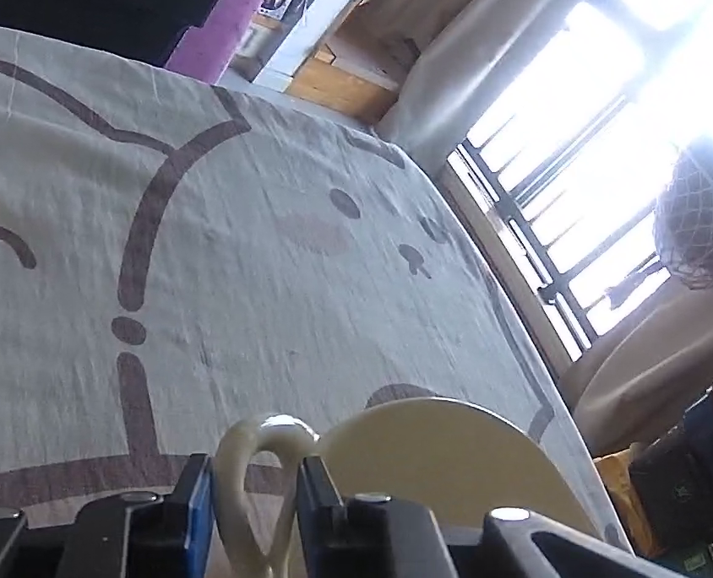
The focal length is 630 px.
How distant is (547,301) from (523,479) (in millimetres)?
2412

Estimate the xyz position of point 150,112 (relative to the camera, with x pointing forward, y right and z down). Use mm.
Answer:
(329, -111, -100)

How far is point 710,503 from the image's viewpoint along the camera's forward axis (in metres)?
1.483

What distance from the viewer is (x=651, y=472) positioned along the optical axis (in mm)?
1605

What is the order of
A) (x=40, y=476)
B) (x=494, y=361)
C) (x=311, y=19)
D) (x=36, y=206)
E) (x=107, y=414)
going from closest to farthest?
(x=40, y=476) < (x=107, y=414) < (x=36, y=206) < (x=494, y=361) < (x=311, y=19)

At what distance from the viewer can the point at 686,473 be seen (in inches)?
60.49

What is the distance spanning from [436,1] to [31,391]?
2.951 meters

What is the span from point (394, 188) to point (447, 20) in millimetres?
2535

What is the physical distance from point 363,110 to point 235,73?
24.88 inches

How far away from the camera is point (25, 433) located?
0.581 feet

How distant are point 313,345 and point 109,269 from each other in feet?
0.337

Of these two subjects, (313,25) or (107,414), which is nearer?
(107,414)

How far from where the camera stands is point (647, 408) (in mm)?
1934

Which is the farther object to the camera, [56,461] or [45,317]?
[45,317]

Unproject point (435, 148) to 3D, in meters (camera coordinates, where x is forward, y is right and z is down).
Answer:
(2.721, 0.355, -0.616)

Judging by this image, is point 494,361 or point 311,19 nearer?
point 494,361

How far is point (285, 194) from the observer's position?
363 millimetres

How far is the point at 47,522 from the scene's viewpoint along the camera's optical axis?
164mm

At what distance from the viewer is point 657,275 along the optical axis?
2.094m

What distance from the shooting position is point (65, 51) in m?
0.314

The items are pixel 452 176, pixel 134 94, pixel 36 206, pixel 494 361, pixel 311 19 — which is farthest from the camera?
pixel 452 176

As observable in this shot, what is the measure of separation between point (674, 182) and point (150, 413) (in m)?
1.645

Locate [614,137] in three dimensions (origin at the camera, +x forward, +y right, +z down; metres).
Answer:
(2.418, 1.082, -0.629)
